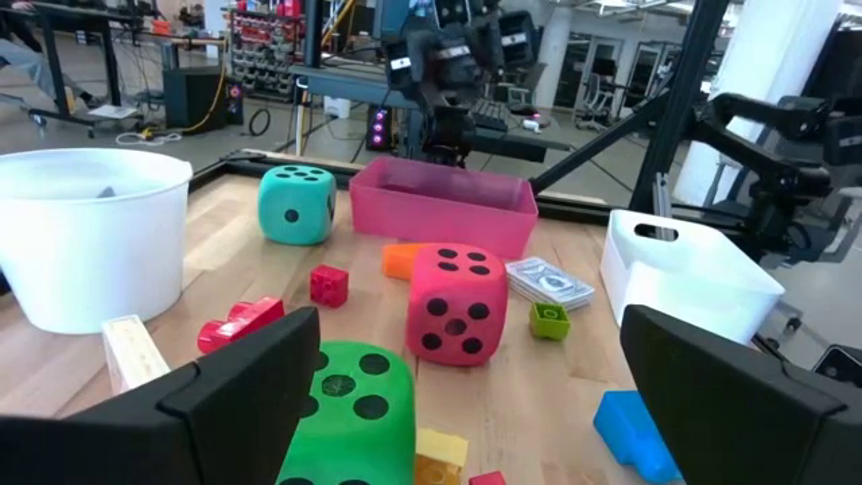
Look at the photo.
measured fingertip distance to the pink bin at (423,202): 45 cm
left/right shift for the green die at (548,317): right 10 cm
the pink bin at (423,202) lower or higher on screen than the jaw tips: higher
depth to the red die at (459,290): 34 cm
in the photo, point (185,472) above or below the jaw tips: below
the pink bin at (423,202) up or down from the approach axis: down
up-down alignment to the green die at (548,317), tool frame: down 15 cm
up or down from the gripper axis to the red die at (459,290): down
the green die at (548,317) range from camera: 42 cm
